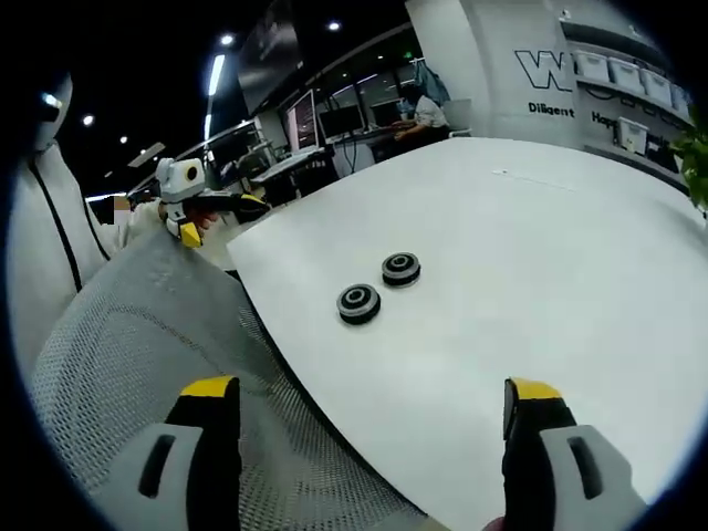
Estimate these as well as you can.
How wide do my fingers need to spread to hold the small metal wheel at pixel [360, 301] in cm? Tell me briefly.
roughly 4.2 centimetres
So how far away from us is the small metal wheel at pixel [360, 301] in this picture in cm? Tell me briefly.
That's 22.8 centimetres.
